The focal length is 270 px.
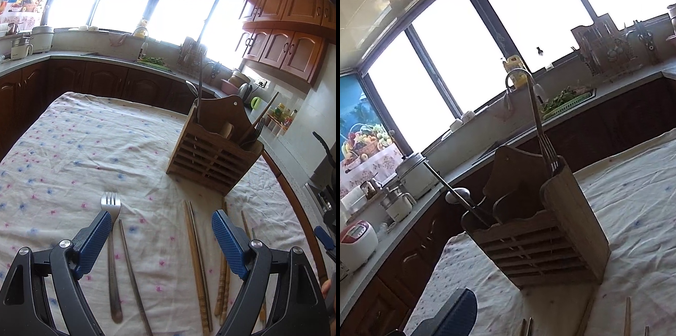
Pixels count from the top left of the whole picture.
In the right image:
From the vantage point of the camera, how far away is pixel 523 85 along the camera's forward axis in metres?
1.807

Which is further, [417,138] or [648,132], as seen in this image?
[417,138]

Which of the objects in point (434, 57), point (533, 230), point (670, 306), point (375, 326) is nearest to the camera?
point (670, 306)

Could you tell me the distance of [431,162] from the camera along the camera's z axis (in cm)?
233.1

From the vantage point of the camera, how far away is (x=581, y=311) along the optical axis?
0.856 feet

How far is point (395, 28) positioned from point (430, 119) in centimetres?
96.6

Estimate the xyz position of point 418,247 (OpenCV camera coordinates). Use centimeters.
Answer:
(-49.6, 39.4, 134.7)

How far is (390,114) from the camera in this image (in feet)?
8.125

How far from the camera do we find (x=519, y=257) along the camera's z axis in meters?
0.328

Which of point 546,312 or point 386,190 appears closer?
point 546,312

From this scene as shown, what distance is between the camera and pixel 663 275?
0.749 feet

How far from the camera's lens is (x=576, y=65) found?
1642 millimetres

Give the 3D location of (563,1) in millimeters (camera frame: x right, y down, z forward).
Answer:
(302, -1238, 1690)

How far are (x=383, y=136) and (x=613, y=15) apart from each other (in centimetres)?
215.6

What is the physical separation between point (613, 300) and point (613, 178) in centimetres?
28.9

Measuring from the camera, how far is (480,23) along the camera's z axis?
1947 mm

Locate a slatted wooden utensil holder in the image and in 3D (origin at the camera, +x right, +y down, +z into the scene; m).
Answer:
(541, 238), at (0.036, 0.077, 0.286)

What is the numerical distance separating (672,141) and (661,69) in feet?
2.747
